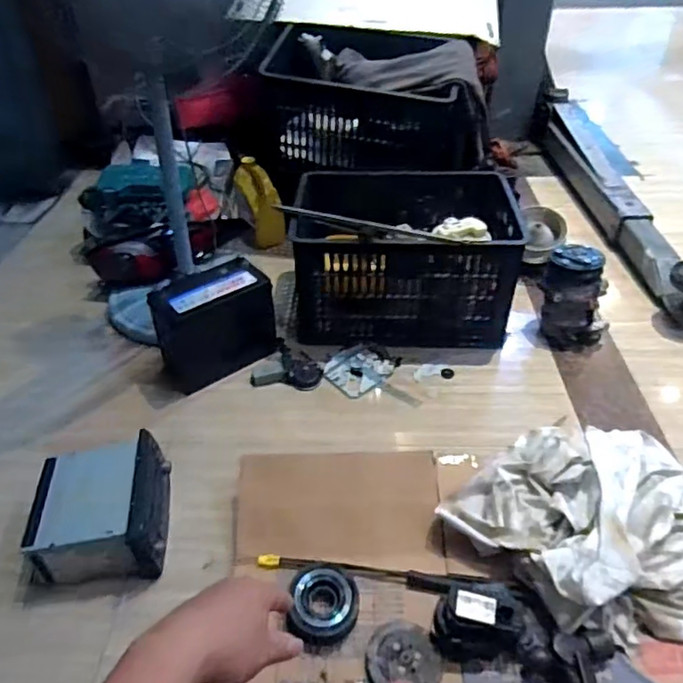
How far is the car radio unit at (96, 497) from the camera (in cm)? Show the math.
Opposite edges: (141, 429), (141, 578)
Actual size: about 24.4 cm
Apparent size = 578 - 429 = 149 px
Focal length: about 590 px
Distance from the camera = focal length * actual size / apparent size = 590 * 24.4 / 149 = 96.6 cm
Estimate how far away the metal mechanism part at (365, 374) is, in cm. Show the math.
Opposite edges: (323, 366), (418, 402)
Actual size: about 21.7 cm
Apparent size = sqrt((418 - 323)^2 + (402 - 366)^2) = 102 px
Distance from the camera = focal length * actual size / apparent size = 590 * 21.7 / 102 = 125.5 cm
